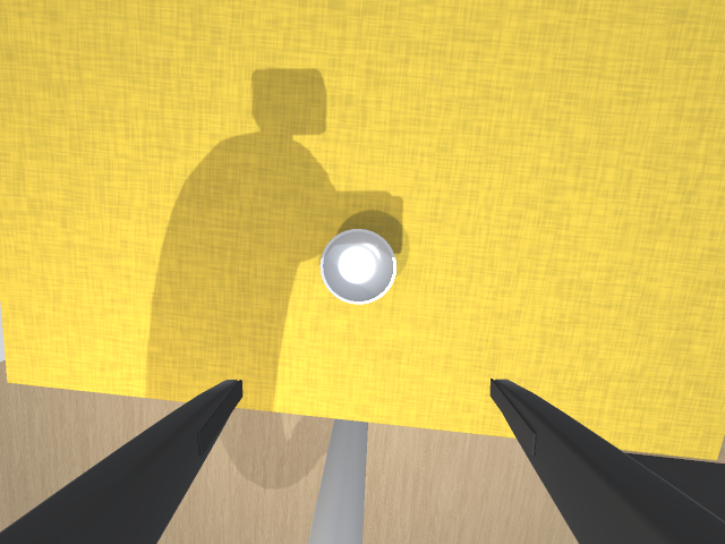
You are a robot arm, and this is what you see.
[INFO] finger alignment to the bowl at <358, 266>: 8 mm left, then 17 mm up
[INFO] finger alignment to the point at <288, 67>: 80 mm left, then 225 mm up
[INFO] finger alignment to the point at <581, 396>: 252 mm right, then 134 mm down
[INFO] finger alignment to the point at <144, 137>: 241 mm left, then 157 mm up
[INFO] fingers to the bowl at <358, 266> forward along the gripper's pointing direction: 250 mm
